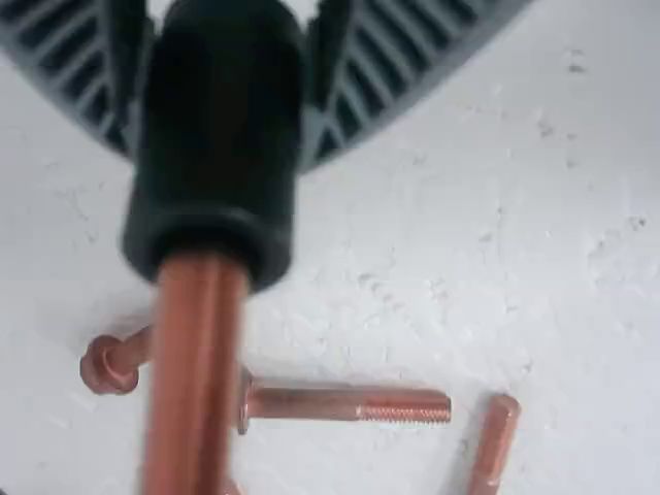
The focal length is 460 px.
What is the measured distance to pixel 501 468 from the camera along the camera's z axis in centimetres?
20.3

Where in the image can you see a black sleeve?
(217, 175)
